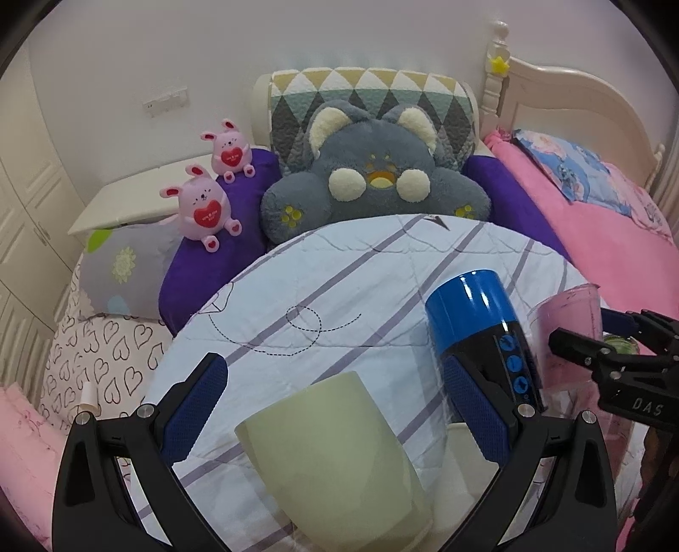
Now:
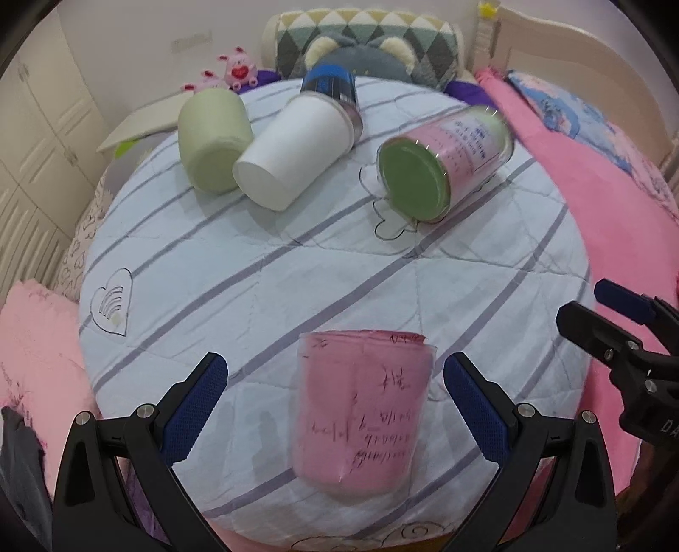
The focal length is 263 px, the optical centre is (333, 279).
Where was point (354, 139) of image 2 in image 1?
hidden
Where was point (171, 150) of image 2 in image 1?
hidden
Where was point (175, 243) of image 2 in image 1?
out of view
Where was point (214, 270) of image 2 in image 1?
out of view
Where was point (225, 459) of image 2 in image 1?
out of view
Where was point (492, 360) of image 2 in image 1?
out of view
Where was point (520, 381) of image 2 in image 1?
out of view
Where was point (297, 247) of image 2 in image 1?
out of view
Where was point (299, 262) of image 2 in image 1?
out of view
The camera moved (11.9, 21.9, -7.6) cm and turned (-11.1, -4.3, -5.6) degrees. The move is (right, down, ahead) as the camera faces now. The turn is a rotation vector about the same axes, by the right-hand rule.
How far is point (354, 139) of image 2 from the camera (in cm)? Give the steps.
Match in image 1: hidden, so can't triangulate
Depth by eye: about 21.1 cm
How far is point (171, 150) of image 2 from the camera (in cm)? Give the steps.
Match in image 1: hidden, so can't triangulate
Depth by eye: about 26.6 cm
